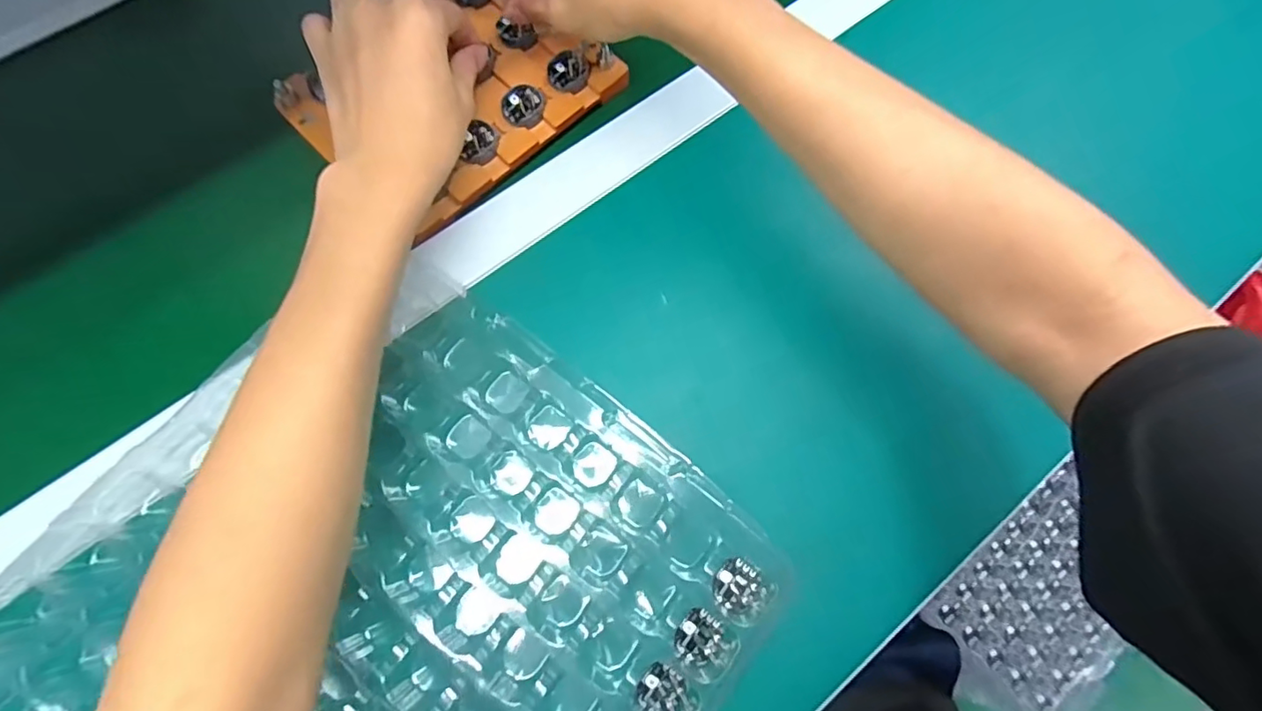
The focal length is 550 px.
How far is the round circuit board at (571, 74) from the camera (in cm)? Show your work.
Endpoints: (546, 71), (590, 71)
Actual size ≈ 3.0 cm
Size in the image = 590 - 546 = 44 px
Depth = focal length * actual size / size in the image = 550 * 3.0 / 44 = 37.5 cm
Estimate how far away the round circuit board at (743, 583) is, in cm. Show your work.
Endpoints: (737, 557), (737, 616)
Actual size ≈ 3.1 cm
Size in the image = 616 - 557 = 59 px
Depth = focal length * actual size / size in the image = 550 * 3.1 / 59 = 28.9 cm
